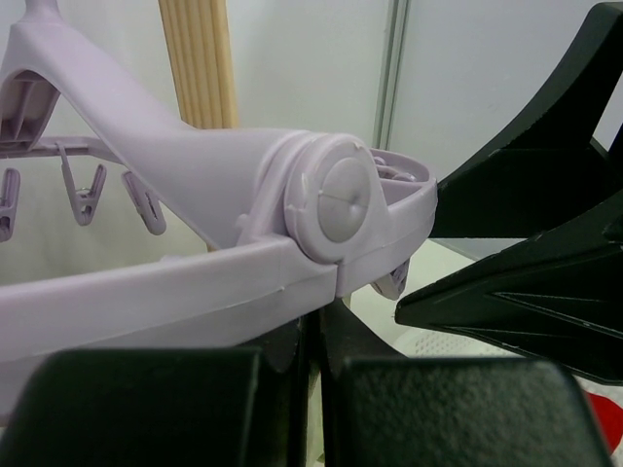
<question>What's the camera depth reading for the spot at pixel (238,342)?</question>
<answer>The distance from the camera to the spot at pixel (238,342) is 7.9 cm.</answer>
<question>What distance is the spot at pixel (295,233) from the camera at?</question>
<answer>From where the picture was taken, the spot at pixel (295,233) is about 7.8 cm away.</answer>
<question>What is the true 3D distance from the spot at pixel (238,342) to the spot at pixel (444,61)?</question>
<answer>The actual distance between the spot at pixel (238,342) and the spot at pixel (444,61) is close to 75.7 cm.</answer>
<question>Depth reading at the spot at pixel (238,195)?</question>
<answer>The spot at pixel (238,195) has a depth from the camera of 8.6 cm.</answer>
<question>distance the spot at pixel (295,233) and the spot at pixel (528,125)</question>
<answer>Going straight from the spot at pixel (295,233) to the spot at pixel (528,125) covers 12.7 cm.</answer>
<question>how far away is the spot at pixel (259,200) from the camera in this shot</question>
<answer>The range from the camera to the spot at pixel (259,200) is 8.0 cm.</answer>
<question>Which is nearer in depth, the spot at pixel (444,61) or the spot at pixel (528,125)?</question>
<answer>Between the spot at pixel (444,61) and the spot at pixel (528,125), the one more in the foreground is the spot at pixel (528,125).</answer>
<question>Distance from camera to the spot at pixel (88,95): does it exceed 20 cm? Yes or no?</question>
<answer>no</answer>
